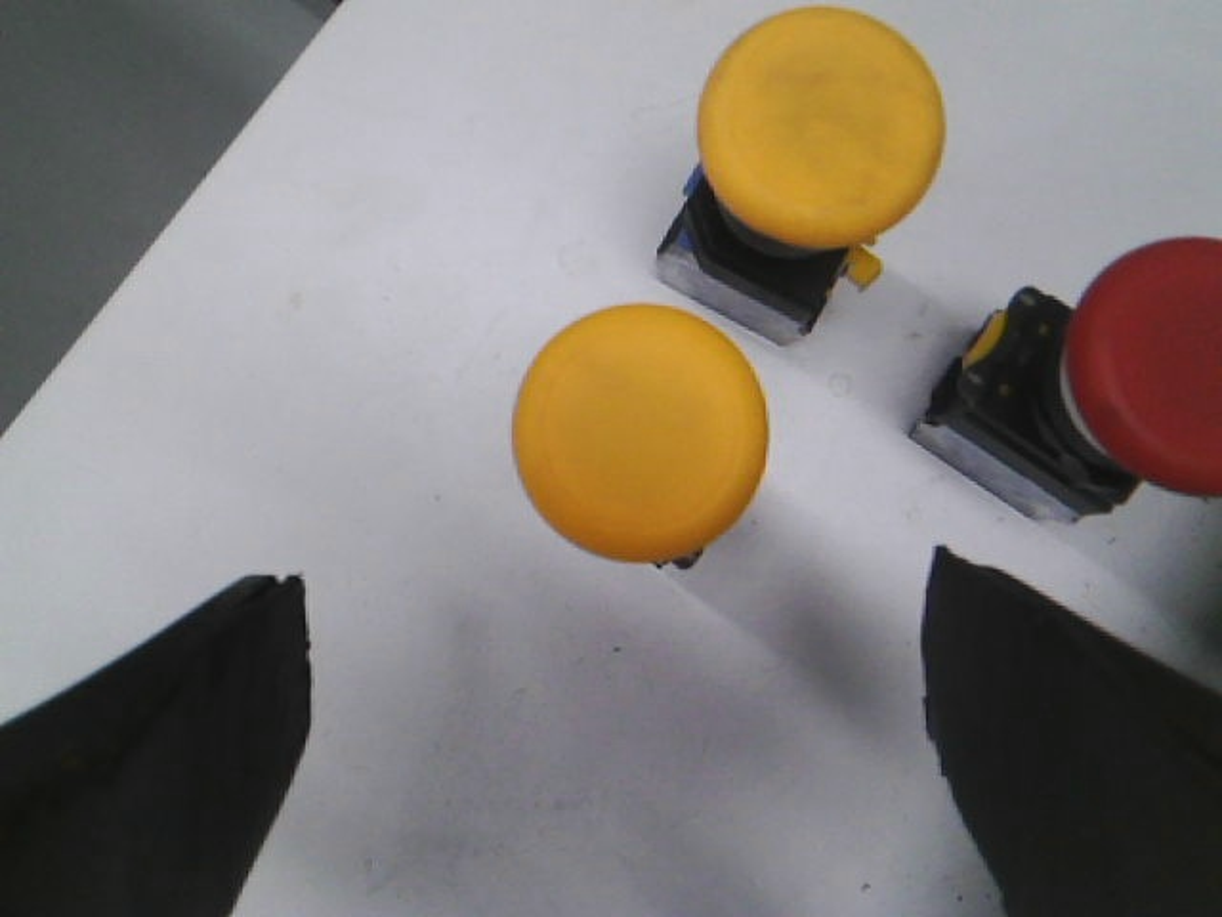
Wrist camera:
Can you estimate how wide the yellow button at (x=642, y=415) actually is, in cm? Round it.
About 4 centimetres.
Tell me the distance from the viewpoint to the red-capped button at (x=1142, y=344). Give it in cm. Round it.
Roughly 14 centimetres from the viewpoint.
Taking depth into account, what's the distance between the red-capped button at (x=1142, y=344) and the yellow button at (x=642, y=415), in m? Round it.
I get 0.07 metres.
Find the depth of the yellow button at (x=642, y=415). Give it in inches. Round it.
5 inches.
